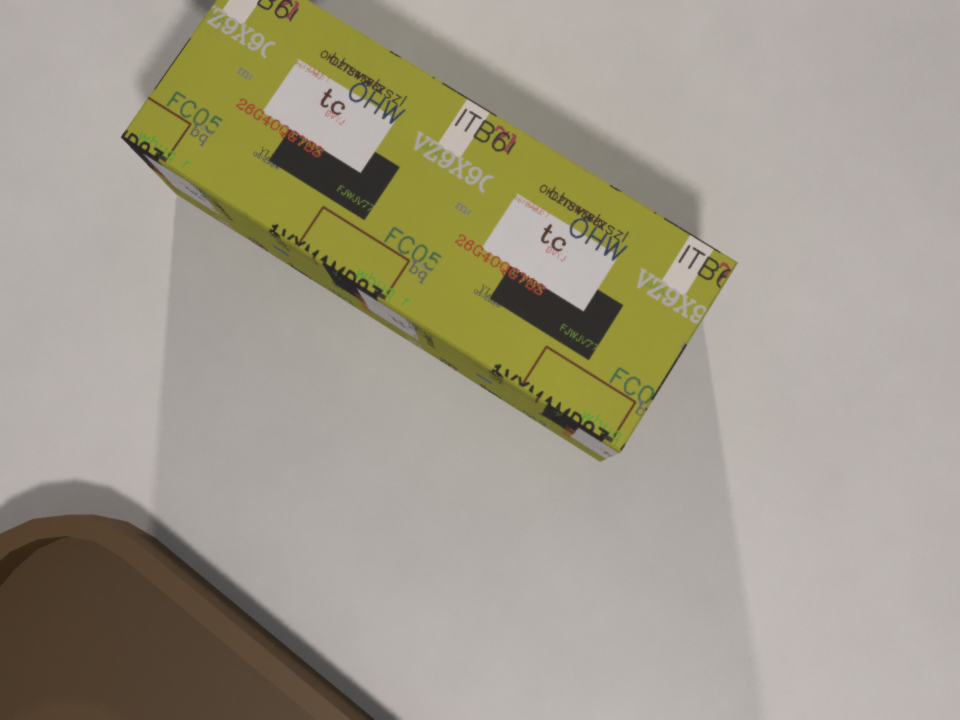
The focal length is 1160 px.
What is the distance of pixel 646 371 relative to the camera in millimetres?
377

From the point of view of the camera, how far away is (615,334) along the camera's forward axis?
0.378 metres

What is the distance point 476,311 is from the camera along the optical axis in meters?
0.380

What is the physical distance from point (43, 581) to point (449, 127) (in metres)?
0.228

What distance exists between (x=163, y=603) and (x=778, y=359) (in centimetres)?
25.1

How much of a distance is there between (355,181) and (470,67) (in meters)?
0.105

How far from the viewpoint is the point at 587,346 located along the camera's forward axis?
37.8cm

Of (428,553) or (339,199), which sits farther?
(428,553)

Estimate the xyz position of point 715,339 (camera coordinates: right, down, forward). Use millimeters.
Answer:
(91, -8, 450)

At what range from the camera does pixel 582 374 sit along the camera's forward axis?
1.236 ft

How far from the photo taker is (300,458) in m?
0.444

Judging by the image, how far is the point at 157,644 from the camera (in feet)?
1.419

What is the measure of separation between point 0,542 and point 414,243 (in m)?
0.184

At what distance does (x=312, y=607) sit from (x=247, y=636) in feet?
0.113

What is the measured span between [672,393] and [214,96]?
0.657 feet

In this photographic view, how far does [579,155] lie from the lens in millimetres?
460

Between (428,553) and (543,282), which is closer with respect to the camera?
(543,282)

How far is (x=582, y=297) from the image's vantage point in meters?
0.380

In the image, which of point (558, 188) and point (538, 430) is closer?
point (558, 188)

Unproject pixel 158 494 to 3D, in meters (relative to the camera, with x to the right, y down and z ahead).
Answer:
(-0.123, 0.051, 0.443)

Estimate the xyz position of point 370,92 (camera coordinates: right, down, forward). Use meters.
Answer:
(-0.037, -0.090, 0.390)
